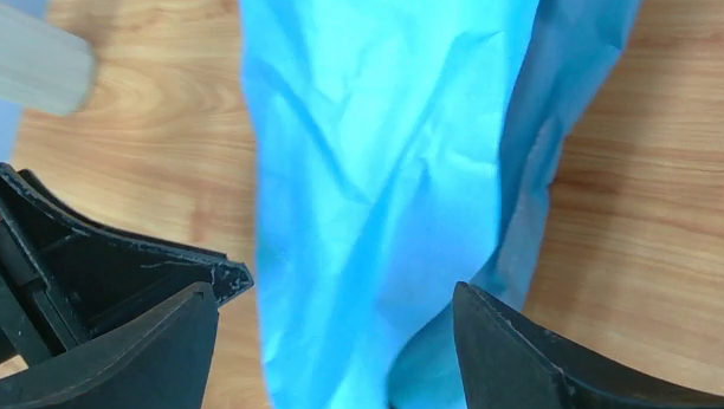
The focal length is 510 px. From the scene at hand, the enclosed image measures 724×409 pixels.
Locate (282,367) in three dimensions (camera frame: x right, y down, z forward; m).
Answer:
(-0.045, 0.092, 0.280)

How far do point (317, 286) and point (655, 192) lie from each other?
172 mm

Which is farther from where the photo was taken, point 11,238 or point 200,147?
point 200,147

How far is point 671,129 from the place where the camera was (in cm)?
24.7

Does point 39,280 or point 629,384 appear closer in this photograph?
point 629,384

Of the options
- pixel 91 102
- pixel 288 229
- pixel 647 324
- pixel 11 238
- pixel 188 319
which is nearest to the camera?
pixel 188 319

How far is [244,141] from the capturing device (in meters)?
0.378

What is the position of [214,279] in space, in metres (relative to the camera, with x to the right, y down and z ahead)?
(-0.071, 0.036, 0.240)

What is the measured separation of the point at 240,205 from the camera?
369 millimetres

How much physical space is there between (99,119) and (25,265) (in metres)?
0.322

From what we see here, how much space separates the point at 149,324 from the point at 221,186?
0.948ft

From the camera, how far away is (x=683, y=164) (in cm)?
24.3

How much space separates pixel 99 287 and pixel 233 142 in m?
0.190

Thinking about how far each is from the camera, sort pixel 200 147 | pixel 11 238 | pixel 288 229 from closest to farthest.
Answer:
pixel 11 238
pixel 288 229
pixel 200 147

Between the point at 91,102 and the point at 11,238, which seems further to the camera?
the point at 91,102

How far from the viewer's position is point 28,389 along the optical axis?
0.225 ft

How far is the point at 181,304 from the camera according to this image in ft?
0.385

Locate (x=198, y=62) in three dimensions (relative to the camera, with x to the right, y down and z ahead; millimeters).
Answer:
(-136, -117, 417)

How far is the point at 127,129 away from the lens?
0.452 m

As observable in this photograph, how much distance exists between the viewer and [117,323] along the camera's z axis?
21.6cm

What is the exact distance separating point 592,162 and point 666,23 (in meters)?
0.074

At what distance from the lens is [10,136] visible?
22.52 inches

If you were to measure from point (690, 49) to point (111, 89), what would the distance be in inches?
17.83
